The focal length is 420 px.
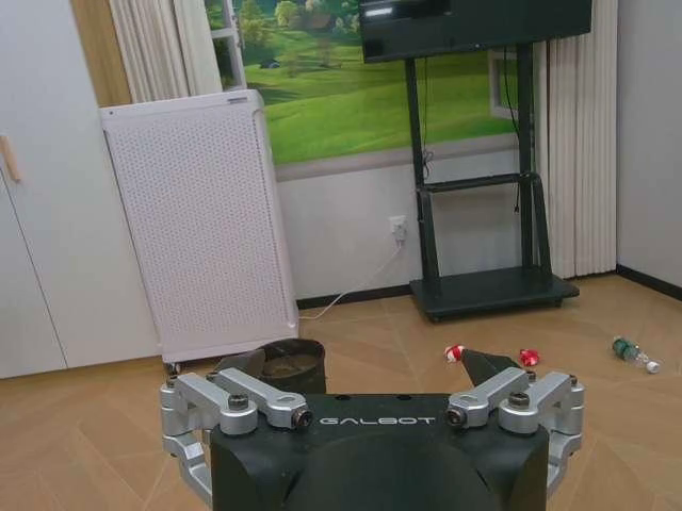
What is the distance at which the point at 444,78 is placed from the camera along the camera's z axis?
2.042 meters

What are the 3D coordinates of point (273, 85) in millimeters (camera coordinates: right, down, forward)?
(-325, -840, 2006)

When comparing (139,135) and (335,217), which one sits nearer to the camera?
(139,135)

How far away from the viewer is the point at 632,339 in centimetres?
159.5

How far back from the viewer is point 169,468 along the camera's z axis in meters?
1.228

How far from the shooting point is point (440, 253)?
2.278 metres

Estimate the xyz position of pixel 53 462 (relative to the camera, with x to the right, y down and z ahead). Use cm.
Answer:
(-91.1, 63.9, 132.5)

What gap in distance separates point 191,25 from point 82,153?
2.353 ft

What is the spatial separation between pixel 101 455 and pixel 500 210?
2.046m

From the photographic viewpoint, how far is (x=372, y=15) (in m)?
1.735

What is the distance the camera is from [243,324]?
5.690ft

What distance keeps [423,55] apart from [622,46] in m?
0.961

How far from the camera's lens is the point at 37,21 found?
1441 mm

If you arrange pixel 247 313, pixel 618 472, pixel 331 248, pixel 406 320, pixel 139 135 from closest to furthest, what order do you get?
pixel 618 472, pixel 139 135, pixel 247 313, pixel 406 320, pixel 331 248

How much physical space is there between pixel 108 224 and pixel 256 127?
697 mm

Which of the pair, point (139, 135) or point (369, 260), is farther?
point (369, 260)

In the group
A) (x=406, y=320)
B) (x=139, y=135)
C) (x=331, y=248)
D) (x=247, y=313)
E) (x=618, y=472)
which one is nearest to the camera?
(x=618, y=472)

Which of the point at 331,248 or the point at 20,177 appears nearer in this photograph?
the point at 20,177

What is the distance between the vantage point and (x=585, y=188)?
2.073m

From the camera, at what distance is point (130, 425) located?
4.819 ft

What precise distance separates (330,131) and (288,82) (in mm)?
303

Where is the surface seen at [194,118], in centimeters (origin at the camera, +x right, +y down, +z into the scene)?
(-53.0, -51.6, 151.5)

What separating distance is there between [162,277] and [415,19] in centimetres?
147.9
